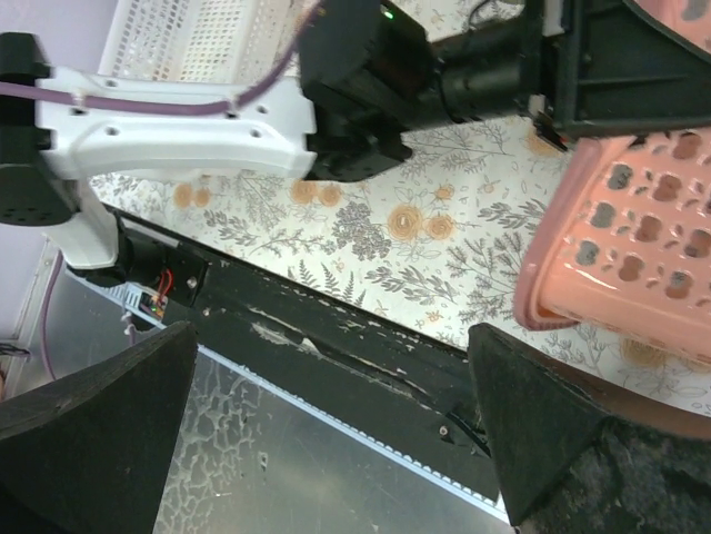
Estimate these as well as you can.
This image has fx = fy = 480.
distant one of the spot at pixel (406, 108), the spot at pixel (90, 408): The spot at pixel (406, 108).
Distance (the spot at pixel (664, 285), the spot at pixel (437, 176)): 310 mm.
the spot at pixel (708, 206) observed depth: 252 mm.
